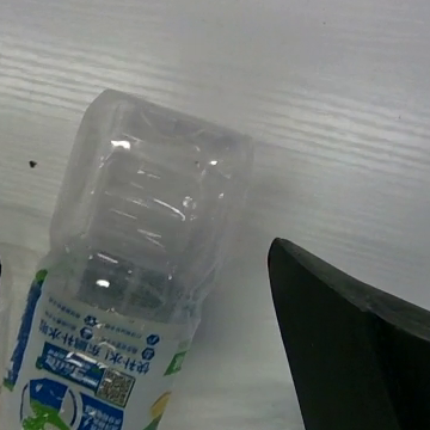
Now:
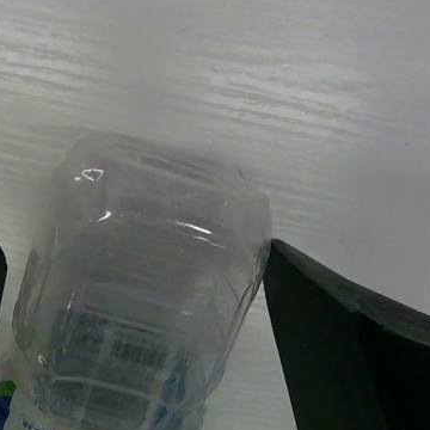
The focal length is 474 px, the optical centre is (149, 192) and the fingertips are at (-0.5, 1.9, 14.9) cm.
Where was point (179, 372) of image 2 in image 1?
[173, 271]
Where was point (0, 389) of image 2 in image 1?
[37, 279]
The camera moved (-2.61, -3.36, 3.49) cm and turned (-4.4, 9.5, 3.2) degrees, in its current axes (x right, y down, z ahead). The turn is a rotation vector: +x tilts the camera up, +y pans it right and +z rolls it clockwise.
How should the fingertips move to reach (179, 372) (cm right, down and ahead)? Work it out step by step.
Same point in image 1: (173, 271)
Lens distortion: small
Corrected for the turn = (173, 271) rotated by (4.4, -9.5, -3.2) degrees = (98, 235)
Parallax in y = 235 − 372 = -137 px
Pixels from centre = 235 − 192 = 43 px
Depth = (focal length × move down − pixels from centre × move ahead) / parallax = (474 × (-3.36) − 43 × 3.49) / (-137) = (-1592.64 − 150.07) / (-137) = -1742.71 / (-137) = 12.7 cm
Right of the camera = (x − centre x) × depth / focal length = (179 − 149) × 12.7 / 474 = 0.8 cm
Down from the camera = (y − centre y) × depth / focal length = (372 − 192) × 12.7 / 474 = 4.8 cm
From the fingertips = (right, down, depth) − fingertips = (0.8, 4.8, 12.7) − (-0.5, 1.9, 14.9) = (1.3, 2.9, -2.2) cm
If I closed now, would that point be between the fingertips? maybe
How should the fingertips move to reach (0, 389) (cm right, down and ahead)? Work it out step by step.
Same point in image 1: (37, 279)
Lens distortion: small
Corrected for the turn = (37, 279) rotated by (4.4, -9.5, -3.2) degrees = (-44, 254)
Parallax in y = 254 − 389 = -135 px
Pixels from centre = 254 − 192 = 62 px
Depth = (focal length × move down − pixels from centre × move ahead) / parallax = (474 × (-3.36) − 62 × 3.49) / (-135) = (-1592.64 − 216.38) / (-135) = -1809.02 / (-135) = 13.4 cm
Right of the camera = (x − centre x) × depth / focal length = (0 − 149) × 13.4 / 474 = -4.2 cm
Down from the camera = (y − centre y) × depth / focal length = (389 − 192) × 13.4 / 474 = 5.6 cm
From the fingertips = (right, down, depth) − fingertips = (-4.2, 5.6, 13.4) − (-0.5, 1.9, 14.9) = (-3.7, 3.7, -1.5) cm
If I closed now, would that point be between the fingertips? maybe
